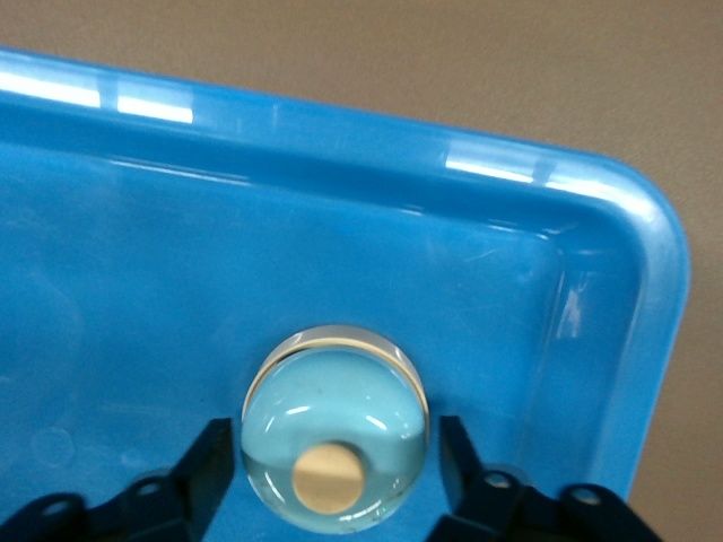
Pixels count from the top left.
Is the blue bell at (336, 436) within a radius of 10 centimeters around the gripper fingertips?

Yes.

